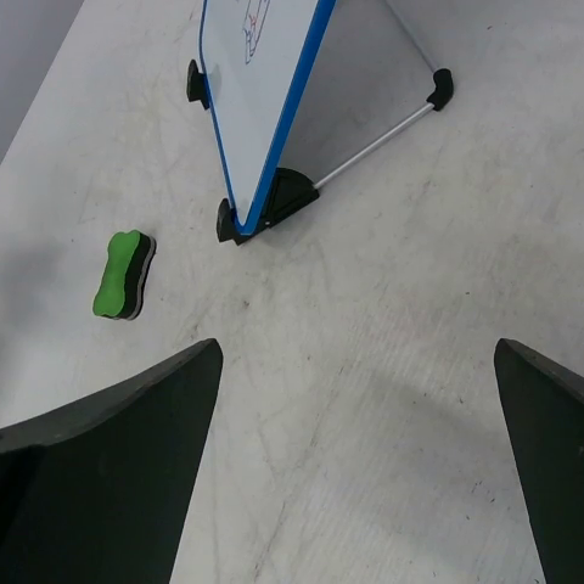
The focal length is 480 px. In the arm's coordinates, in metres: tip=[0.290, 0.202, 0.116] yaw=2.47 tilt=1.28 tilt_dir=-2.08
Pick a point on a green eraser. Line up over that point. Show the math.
Green eraser: pixel (130, 250)
Where the gripper would land: (461, 399)
Error right in the image ≈ -0.256 m
Error up in the image ≈ 0.135 m
Image right, in the arm's axes = (cos(yaw), sin(yaw)) = (cos(2.47), sin(2.47)) = (-0.783, 0.622)
Image up, in the arm's axes = (-sin(yaw), cos(yaw)) = (-0.622, -0.783)
Move = error right · image right + error up · image up = -0.256 · (-0.783, 0.622) + 0.135 · (-0.622, -0.783) = (0.116, -0.265) m
Goal = tip + move = (0.290, 0.202) + (0.116, -0.265) = (0.406, -0.063) m
Length of the move = √(0.116² + (-0.265)²) = 0.289 m
Lined up before moving (within 0.02 m)? 0.289 ≥ 0.02, so no
